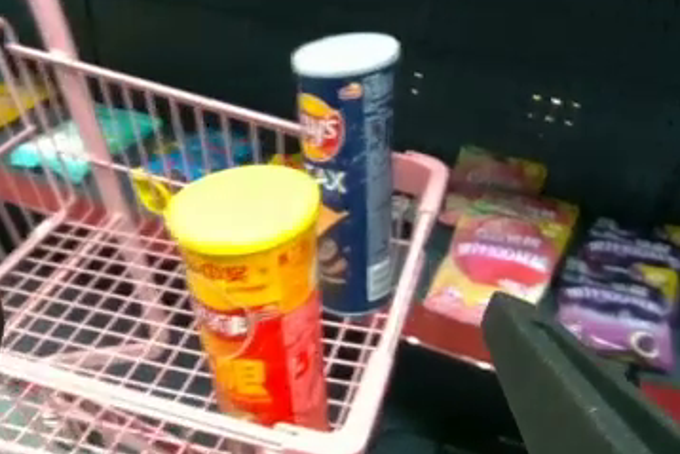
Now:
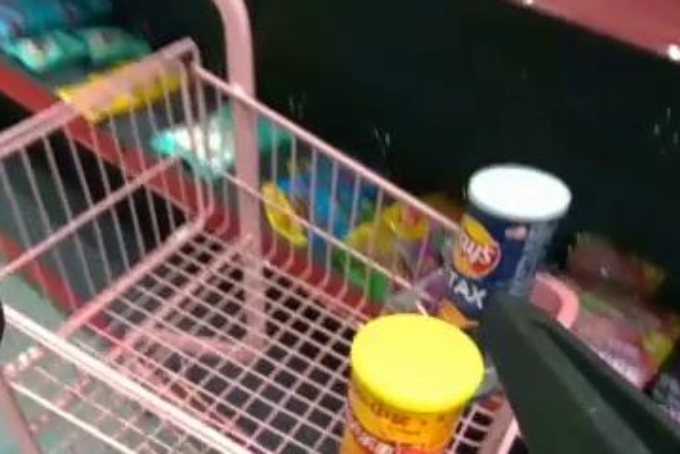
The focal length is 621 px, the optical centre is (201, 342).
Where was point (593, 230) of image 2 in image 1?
[468, 144]
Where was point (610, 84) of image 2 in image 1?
out of view
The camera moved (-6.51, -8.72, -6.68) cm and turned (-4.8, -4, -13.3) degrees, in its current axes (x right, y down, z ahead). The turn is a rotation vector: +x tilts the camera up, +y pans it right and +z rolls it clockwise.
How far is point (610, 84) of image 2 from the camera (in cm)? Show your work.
Same point in image 1: out of view, so can't triangulate
Depth ≈ 74.7 cm
